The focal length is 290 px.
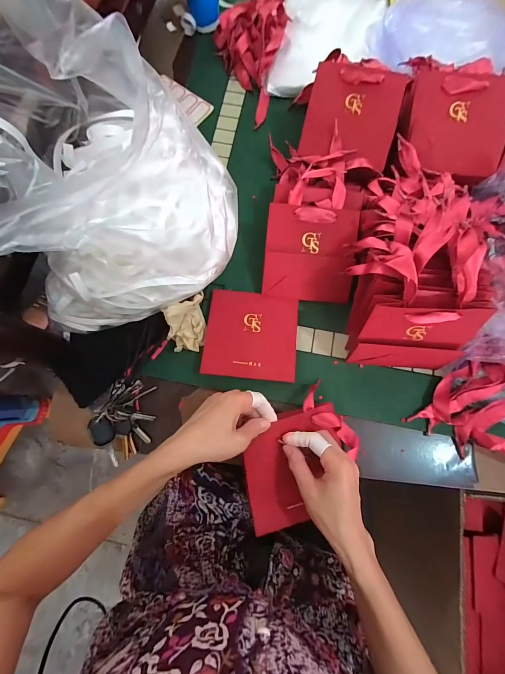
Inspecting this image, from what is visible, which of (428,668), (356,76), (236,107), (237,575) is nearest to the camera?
(428,668)

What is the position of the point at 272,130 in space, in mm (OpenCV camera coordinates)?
(38, -397, 562)

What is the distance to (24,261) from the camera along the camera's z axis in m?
0.381

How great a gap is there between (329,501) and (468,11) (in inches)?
33.60

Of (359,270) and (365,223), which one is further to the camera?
(365,223)

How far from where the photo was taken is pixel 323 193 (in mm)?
461

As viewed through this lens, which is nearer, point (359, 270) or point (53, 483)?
point (359, 270)

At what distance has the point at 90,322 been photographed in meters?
0.407

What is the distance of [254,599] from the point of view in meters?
0.320

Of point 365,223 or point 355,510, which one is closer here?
point 355,510

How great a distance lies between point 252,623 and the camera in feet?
0.945

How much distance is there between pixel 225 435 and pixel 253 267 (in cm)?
29.2

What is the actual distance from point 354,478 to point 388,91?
1.837 ft

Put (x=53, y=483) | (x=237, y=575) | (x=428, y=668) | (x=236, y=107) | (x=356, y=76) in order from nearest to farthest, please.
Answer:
1. (x=428, y=668)
2. (x=237, y=575)
3. (x=356, y=76)
4. (x=236, y=107)
5. (x=53, y=483)

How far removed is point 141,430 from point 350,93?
60.7 cm

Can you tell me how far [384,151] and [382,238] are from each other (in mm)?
184

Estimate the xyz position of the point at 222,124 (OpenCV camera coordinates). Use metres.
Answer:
(-0.057, -0.407, 0.561)

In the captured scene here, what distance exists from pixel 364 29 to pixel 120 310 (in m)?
0.707

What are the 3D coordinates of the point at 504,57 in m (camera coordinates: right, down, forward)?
(0.461, -0.511, 0.535)

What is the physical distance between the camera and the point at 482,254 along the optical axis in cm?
32.4

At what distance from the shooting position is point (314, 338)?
46.3 centimetres

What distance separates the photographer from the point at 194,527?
477 mm

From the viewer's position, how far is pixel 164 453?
309 mm
